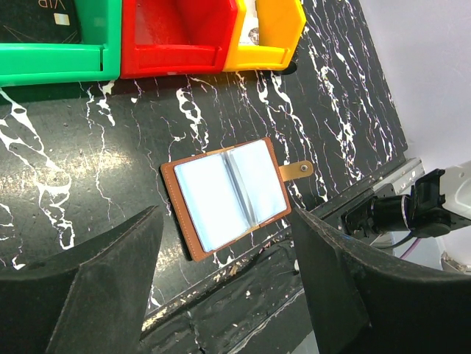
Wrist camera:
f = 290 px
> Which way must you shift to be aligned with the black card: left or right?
Left
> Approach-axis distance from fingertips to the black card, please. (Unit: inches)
6.5 in
